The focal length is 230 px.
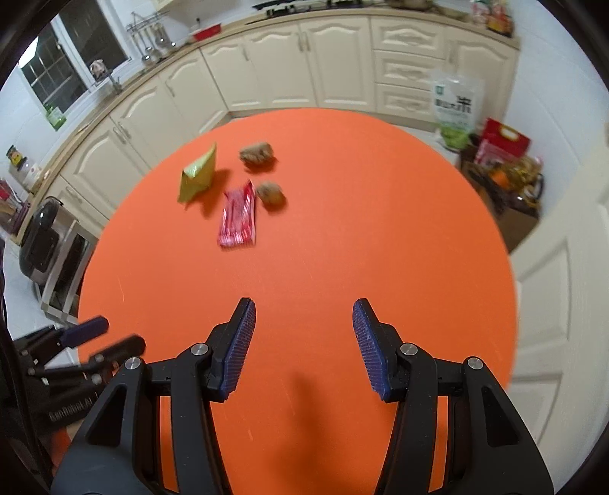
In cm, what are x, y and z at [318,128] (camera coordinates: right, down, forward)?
(2.2, -15.8, 28.8)

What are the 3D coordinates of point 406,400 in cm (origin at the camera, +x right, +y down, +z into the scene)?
(3.2, 4.7, 5.5)

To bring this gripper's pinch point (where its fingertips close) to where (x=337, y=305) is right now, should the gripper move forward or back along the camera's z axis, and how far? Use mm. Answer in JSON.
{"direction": "forward", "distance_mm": 45}

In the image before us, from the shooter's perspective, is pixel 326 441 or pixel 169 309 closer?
pixel 326 441

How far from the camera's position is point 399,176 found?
0.725ft

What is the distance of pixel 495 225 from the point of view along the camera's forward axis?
0.17 metres

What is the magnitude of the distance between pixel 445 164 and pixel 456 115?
114.8 cm

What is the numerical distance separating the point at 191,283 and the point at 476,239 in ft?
0.90

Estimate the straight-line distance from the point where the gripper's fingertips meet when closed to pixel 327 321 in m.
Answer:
0.05

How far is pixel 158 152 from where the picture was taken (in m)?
1.24

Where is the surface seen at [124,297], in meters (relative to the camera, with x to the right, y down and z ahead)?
(-0.219, 0.064, 0.224)

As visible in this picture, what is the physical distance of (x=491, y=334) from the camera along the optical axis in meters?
0.13

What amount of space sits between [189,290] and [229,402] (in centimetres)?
11.2

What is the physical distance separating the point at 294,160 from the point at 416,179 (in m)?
0.14

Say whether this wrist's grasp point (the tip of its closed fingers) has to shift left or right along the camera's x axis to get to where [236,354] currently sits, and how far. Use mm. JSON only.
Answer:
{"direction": "left", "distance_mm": 27}

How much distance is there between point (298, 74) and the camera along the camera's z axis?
121.8 centimetres

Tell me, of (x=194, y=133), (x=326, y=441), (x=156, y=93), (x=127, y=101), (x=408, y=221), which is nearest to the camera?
(x=326, y=441)

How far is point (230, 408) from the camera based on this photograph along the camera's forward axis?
0.15 meters

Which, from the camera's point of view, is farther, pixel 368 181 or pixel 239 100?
pixel 239 100

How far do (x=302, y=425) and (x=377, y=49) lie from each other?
1.46 meters

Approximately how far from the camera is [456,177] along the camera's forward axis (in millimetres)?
207

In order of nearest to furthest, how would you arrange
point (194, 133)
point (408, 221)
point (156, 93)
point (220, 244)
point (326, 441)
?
point (326, 441) → point (408, 221) → point (220, 244) → point (156, 93) → point (194, 133)

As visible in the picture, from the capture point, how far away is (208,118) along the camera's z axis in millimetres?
1527

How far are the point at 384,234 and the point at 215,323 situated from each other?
6.47 inches

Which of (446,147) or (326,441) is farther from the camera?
(446,147)

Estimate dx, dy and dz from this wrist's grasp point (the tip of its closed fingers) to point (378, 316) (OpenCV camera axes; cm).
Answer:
(5.5, 1.6, 3.4)

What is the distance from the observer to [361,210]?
21.1 centimetres
